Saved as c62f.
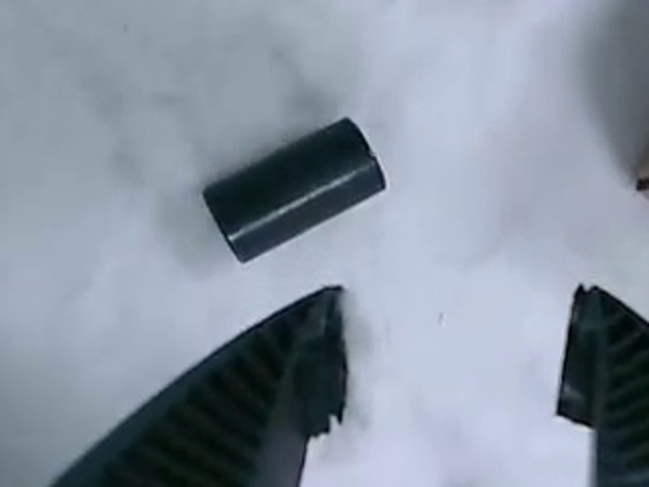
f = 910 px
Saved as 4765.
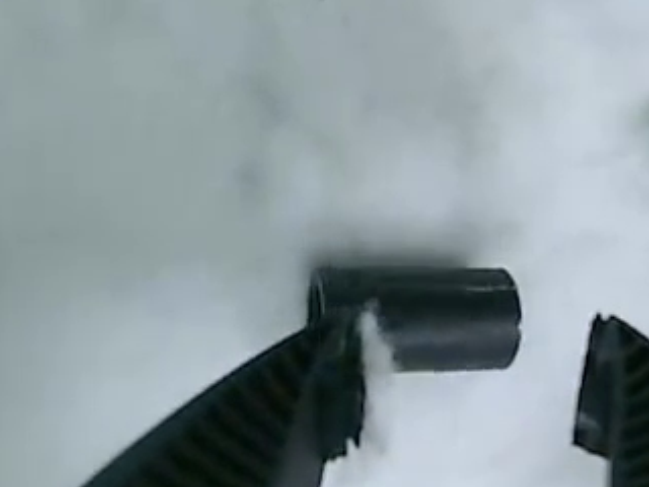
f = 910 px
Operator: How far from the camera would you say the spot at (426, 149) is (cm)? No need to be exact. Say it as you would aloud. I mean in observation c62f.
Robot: twenty centimetres
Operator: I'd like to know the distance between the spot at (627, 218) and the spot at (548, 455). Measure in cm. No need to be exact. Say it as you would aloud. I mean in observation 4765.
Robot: five centimetres
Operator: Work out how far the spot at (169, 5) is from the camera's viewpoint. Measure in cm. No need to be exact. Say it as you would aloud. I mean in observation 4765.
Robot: fifteen centimetres
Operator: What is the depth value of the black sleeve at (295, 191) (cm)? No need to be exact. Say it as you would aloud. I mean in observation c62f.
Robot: eighteen centimetres
